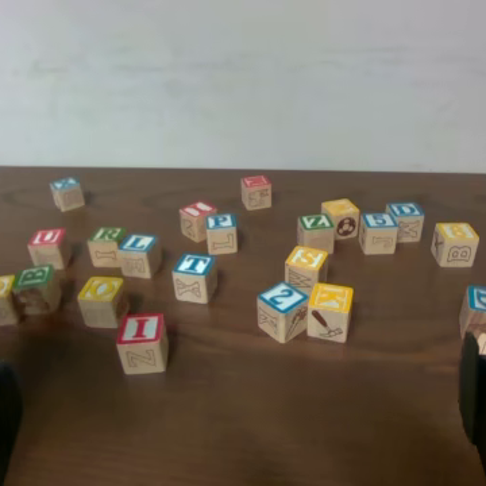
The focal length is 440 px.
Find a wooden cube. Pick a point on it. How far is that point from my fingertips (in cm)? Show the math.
Where the fingertips would meet: at (236, 402), depth ≈ 9.5 cm
Wooden cube: at (141, 343), depth ≈ 29.9 cm
Ahead = object depth - fingertip depth = 29.9 - 9.5 = 20.4 cm
Right of the fingertips ≈ -6.6 cm
Down from the fingertips ≈ 3.5 cm
Total distance = sqrt(ahead^2 + right^2 + down^2) = sqrt(20.4^2 + (-6.6)^2 + 3.5^2) = 21.7 cm
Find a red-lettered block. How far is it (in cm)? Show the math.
Position in the image: (47, 243)
Opposite edges: (29, 249), (70, 249)
Span in the image = 70 - 29 = 41 px
Physical span ≈ 3.9 cm
Distance = focal length * physical span / span in the image = 440 * 3.9 / 41 = 41.9 cm
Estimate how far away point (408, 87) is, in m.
0.533
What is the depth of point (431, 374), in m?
0.302
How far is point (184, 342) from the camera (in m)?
0.340
